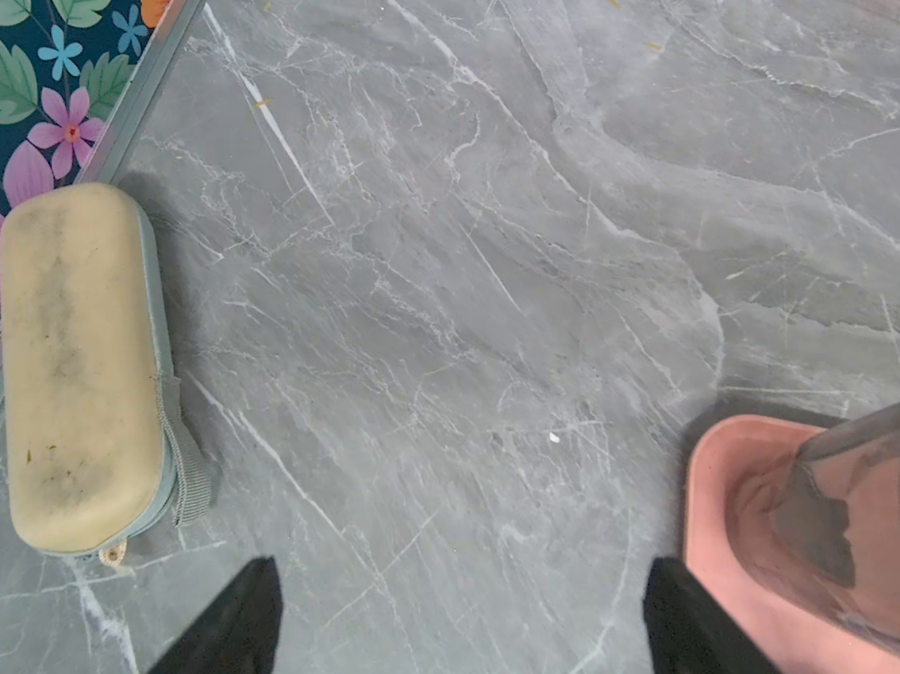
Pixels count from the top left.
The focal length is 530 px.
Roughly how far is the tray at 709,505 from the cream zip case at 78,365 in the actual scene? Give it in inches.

12.4 in

